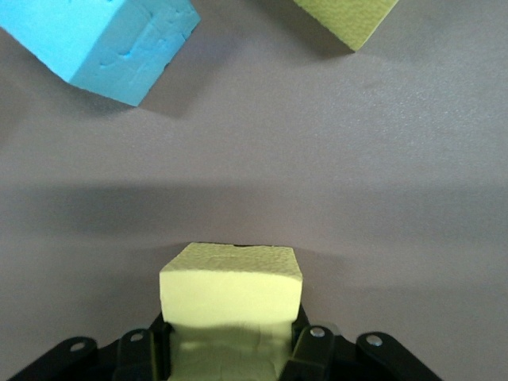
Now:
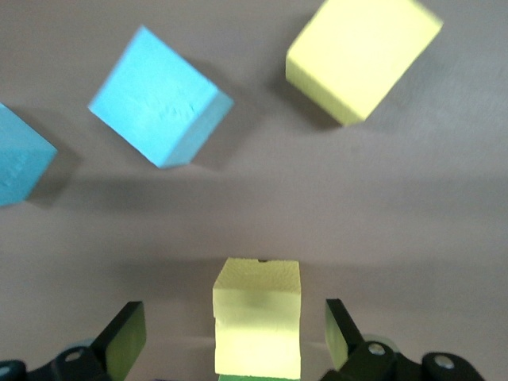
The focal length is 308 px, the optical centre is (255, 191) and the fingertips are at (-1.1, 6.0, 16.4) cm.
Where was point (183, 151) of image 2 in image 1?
[116, 69]
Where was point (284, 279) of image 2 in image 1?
[274, 262]
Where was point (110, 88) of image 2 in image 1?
out of view
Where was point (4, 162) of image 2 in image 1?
out of view
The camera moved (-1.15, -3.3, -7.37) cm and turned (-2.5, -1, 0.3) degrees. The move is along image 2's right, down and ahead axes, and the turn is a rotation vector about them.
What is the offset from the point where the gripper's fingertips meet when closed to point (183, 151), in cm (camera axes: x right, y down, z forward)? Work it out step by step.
In image 1: (116, 69)
Lens distortion: small
Without the rotation = (116, 69) rotated by (2.5, 1, -0.3) degrees = (119, 55)
Disparity in y = 55 - 151 = -96 px
Pixels from centre = 55 - 191 = -136 px
Depth = (focal length * move down - pixels from centre * move ahead) / disparity = (308 * (-3.3) - (-136) * (-7.37)) / (-96) = (-1016.4 - 1002.32) / (-96) = -2018.72 / (-96) = 21.0 cm
Right of the camera = (x - centre x) * depth / focal length = (183 - 255) * 21.0 / 308 = -4.9 cm
Down from the camera = (y - centre y) * depth / focal length = (151 - 191) * 21.0 / 308 = -2.7 cm
Offset = (right, down, depth) - fingertips = (-4.9, -2.7, 21.0) - (-1.1, 6.0, 16.4) = (-3.8, -8.7, 4.6) cm
Between the fingers? no
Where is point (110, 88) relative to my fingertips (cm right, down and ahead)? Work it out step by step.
In image 1: out of view, so can't triangulate
Depth: about 18.9 cm
Right of the camera = (x - centre x) * depth / focal length = (110 - 255) * 18.9 / 308 = -8.9 cm
Down from the camera = (y - centre y) * depth / focal length = (88 - 191) * 18.9 / 308 = -6.3 cm
Offset = (right, down, depth) - fingertips = (-8.9, -6.3, 18.9) - (-1.1, 6.0, 16.4) = (-7.8, -12.3, 2.5) cm
Between the fingers? no
